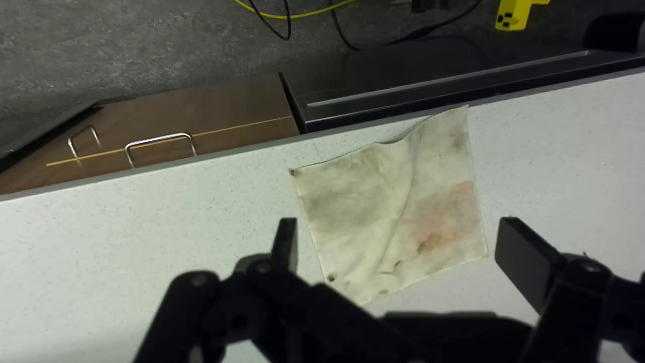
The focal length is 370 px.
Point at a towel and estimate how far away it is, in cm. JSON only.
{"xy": [388, 197], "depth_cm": 58.1}
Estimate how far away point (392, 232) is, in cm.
60.8
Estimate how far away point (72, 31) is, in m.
1.211
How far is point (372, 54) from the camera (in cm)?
117.3
